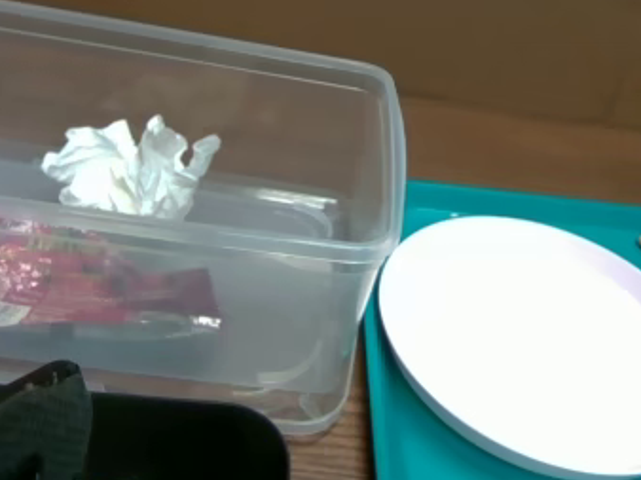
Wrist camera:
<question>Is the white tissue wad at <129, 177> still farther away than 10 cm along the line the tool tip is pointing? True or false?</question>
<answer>true</answer>
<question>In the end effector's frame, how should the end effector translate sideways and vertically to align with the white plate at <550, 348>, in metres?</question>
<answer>The gripper should go 0.09 m right and 0.16 m down.</answer>
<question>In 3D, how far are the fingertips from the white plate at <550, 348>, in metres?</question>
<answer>It's 0.27 m.</answer>
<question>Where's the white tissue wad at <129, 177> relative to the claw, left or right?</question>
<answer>Hmm, left.</answer>
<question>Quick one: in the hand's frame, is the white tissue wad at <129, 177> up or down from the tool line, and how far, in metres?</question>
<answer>It's 0.07 m down.</answer>
